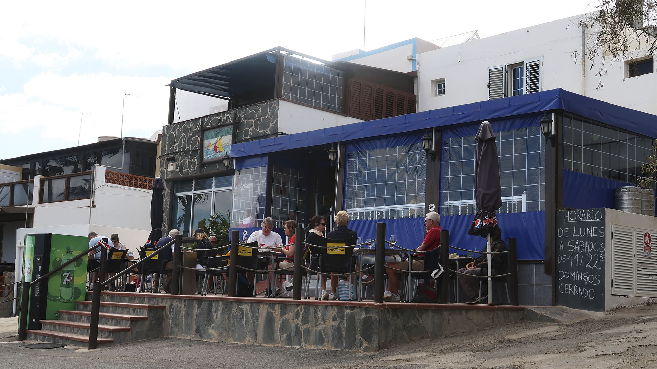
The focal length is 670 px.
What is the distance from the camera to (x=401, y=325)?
8305 mm

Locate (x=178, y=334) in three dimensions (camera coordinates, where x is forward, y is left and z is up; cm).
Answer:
(1086, 244, -244)

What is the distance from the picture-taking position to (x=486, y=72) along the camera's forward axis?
63.6 feet

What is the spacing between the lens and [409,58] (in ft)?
72.5

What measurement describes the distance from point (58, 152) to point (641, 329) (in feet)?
92.1

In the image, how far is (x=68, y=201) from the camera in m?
24.6

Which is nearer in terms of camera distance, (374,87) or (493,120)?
(493,120)

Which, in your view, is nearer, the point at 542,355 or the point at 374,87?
the point at 542,355

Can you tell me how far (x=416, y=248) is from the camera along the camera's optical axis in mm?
11672

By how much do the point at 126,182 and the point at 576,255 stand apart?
61.4 ft

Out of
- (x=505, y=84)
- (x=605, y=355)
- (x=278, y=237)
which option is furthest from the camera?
(x=505, y=84)

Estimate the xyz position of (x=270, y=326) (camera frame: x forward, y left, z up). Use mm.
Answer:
(9273, 802, -1978)

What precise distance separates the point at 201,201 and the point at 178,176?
4.18 feet

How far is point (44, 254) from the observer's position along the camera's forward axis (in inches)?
472

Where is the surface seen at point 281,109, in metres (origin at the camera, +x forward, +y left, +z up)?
(17.55, 1.24, 1.98)

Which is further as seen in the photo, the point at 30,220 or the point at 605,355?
the point at 30,220

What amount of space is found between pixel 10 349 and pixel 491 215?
25.5ft

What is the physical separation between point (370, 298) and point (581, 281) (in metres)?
3.41

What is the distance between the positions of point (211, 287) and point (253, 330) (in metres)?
3.65

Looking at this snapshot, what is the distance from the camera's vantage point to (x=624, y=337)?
7234 mm

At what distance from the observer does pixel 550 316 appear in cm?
937

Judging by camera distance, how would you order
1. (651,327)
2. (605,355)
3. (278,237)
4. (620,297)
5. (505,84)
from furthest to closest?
(505,84) > (278,237) > (620,297) > (651,327) > (605,355)

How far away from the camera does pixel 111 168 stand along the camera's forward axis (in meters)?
27.7
